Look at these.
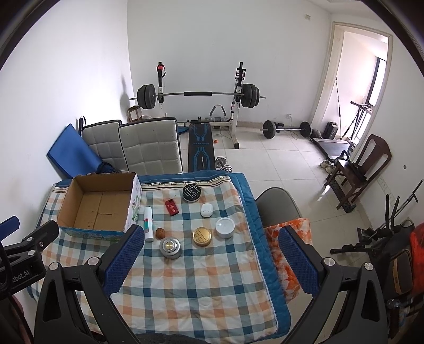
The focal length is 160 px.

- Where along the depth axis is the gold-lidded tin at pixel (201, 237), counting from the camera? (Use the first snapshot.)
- Measured from the camera, the gold-lidded tin at pixel (201, 237) is 52.2 centimetres away.
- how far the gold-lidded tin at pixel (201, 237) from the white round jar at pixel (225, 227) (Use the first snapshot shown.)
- The 3D distance between the gold-lidded tin at pixel (201, 237) and the white round jar at pixel (225, 227) comes to 8.7 centimetres.
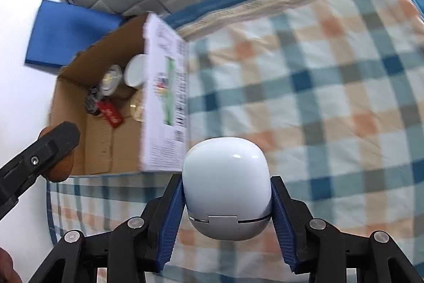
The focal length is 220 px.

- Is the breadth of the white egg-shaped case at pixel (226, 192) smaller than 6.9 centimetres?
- Yep
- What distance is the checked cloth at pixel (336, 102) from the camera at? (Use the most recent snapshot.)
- The distance from the camera to the checked cloth at pixel (336, 102) is 26.8 centimetres.
